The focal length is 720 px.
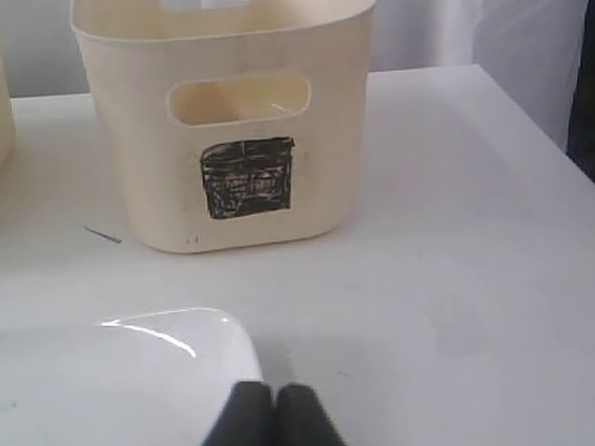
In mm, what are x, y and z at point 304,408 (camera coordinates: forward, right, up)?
(106, 1, -27)

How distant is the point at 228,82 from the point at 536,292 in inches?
12.19

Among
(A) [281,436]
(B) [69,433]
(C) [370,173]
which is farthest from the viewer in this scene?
(C) [370,173]

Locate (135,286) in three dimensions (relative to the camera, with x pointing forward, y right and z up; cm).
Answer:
(43.5, -9.8, -3.9)

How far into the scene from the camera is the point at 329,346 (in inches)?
15.01

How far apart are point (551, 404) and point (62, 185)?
382 mm

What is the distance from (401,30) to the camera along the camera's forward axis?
80.2 cm

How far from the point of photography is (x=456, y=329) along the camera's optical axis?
0.390m

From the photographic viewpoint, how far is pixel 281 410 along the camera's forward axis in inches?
4.13

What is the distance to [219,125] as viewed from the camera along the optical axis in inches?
15.40

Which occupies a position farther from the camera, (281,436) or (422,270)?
(422,270)

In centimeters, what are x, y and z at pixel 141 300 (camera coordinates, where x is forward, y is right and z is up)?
(42.3, -9.2, -4.5)

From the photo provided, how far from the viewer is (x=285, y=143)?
0.409m

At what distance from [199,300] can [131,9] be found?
27.8 cm

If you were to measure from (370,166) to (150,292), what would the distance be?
0.678 ft

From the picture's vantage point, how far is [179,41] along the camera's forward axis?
1.177 feet

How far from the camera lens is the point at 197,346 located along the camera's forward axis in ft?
1.242

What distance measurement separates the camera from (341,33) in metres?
0.382

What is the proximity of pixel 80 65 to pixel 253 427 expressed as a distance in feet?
2.368

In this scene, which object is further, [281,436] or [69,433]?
[69,433]

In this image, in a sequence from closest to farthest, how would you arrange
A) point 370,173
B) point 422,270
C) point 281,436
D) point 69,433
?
point 281,436, point 69,433, point 422,270, point 370,173

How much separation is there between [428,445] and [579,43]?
621 millimetres
